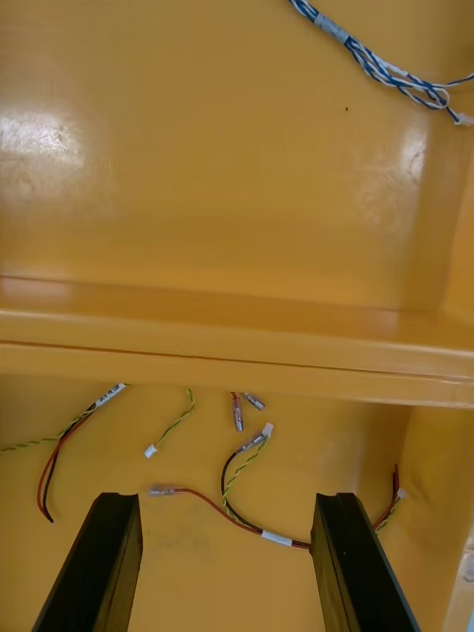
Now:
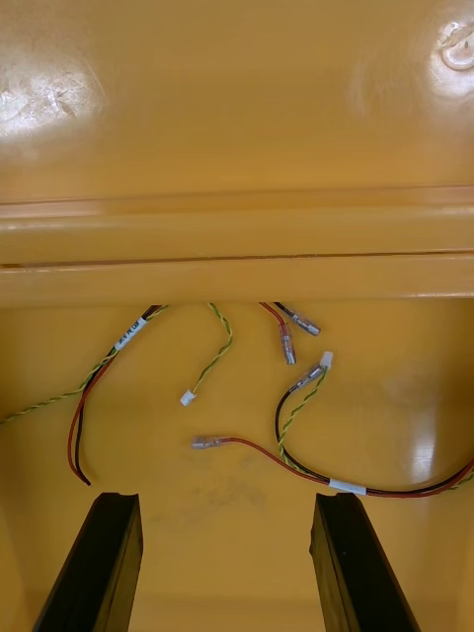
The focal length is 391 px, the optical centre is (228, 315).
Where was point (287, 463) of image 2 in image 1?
[229, 514]
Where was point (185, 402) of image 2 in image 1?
[148, 454]
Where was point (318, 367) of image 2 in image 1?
[260, 435]
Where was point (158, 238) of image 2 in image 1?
[147, 339]
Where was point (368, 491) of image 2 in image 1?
[294, 543]
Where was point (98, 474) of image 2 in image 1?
[61, 513]
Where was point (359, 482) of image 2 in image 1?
[287, 534]
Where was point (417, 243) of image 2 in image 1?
[330, 362]
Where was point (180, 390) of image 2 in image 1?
[145, 444]
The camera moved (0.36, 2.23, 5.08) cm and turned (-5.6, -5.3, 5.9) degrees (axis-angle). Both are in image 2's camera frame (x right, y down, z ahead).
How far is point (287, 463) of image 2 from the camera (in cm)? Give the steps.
Match in image 1: (229, 514)
Lens distortion: small
Without the rotation = (229, 514) rotated by (5.6, 5.3, -5.9) degrees = (282, 466)
Disparity in x = 282 - 287 = -5 px, too small to triangulate
Depth ~ 22.7 cm
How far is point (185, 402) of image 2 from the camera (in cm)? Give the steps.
Match in image 1: (148, 454)
Lens distortion: small
Without the rotation = (148, 454) rotated by (5.6, 5.3, -5.9) degrees = (199, 416)
Disparity in x = 199 - 185 = 14 px
Pixels from centre = 199 - 228 = -29 px
Depth = (focal length * move right - pixels from centre * move ahead) / disparity = (391 * 0.36 - (-29) * 5.08) / 14 = (140.76 - (-147.32)) / 14 = 288.08 / 14 = 20.6 cm
